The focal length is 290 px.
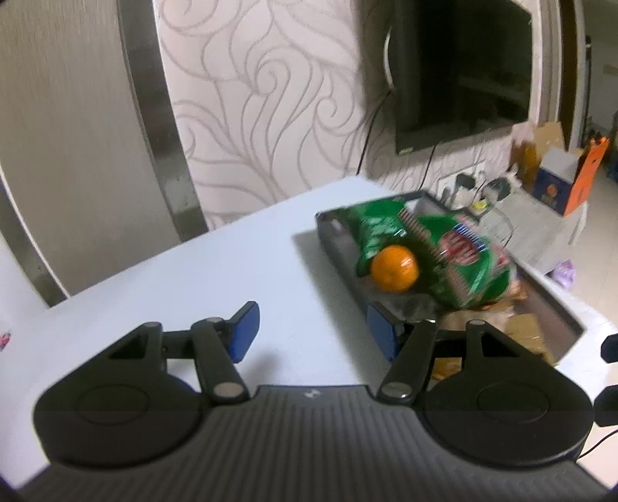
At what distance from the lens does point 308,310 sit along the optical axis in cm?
28.1

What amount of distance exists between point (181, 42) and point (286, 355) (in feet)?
1.572

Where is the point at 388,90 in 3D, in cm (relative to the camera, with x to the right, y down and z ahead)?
(17.9, -35.5, 60.4)

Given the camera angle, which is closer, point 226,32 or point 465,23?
point 226,32

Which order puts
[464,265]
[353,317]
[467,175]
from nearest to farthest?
[464,265]
[353,317]
[467,175]

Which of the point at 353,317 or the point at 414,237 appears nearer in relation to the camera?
the point at 414,237

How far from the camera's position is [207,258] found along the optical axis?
36.5 cm

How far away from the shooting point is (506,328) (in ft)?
0.535

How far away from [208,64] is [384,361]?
1.625 feet

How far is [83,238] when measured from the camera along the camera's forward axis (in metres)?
0.365

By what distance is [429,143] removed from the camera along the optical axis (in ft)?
2.116

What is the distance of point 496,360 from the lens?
62 millimetres

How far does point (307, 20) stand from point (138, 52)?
320mm

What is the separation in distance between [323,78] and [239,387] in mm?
580

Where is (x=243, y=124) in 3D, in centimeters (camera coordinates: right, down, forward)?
(-12.8, -20.8, 48.3)

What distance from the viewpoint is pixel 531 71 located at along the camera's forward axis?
0.791 metres

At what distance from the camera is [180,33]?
33.9 cm
